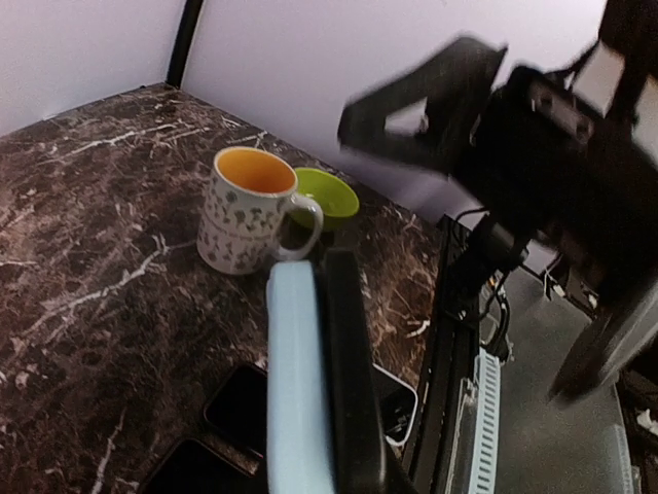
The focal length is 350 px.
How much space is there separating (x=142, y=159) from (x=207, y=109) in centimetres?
25.0

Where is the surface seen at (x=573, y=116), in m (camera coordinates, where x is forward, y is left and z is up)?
(0.109, -0.101, 0.052)

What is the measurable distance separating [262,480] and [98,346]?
11.08 inches

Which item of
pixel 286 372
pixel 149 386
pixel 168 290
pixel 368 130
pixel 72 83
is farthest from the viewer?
pixel 72 83

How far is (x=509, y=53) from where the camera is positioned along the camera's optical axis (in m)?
0.516

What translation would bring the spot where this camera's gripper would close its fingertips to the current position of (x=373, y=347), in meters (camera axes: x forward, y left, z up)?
(0.303, -0.059, -0.060)

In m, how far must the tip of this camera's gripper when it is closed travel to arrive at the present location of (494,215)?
0.118

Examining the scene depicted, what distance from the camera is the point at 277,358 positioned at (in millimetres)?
68

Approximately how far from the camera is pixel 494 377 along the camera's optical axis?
16.69 inches

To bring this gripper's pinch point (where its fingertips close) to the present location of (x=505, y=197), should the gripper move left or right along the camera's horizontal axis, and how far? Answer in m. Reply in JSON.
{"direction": "right", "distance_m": 0.080}

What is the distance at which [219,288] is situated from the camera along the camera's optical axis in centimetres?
37.1

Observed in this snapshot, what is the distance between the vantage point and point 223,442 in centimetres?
25.5

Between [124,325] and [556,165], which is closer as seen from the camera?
[556,165]

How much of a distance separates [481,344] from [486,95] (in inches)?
16.73

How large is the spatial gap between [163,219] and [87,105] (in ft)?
1.176

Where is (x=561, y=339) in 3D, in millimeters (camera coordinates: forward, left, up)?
(567, -475, -178)

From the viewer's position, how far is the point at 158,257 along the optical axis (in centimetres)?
36.6

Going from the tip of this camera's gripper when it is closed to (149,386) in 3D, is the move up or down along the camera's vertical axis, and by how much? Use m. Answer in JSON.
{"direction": "down", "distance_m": 0.064}

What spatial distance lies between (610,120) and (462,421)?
362mm

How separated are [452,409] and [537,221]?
310 mm

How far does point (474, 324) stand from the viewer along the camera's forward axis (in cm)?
48.5

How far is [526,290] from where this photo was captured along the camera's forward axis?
0.643 m

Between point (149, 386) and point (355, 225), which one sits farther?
point (355, 225)

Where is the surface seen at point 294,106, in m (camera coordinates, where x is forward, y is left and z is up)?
(0.730, 0.056, 0.310)

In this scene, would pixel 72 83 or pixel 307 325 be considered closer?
pixel 307 325

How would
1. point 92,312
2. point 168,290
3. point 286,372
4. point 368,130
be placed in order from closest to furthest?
point 286,372, point 368,130, point 92,312, point 168,290

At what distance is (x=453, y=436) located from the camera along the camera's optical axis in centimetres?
33.5
